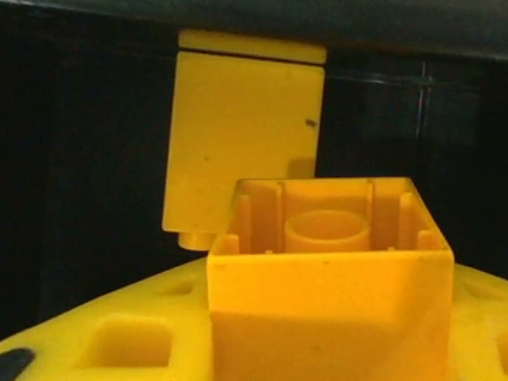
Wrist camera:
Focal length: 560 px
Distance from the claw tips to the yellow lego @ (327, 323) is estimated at 2.6 centimeters.
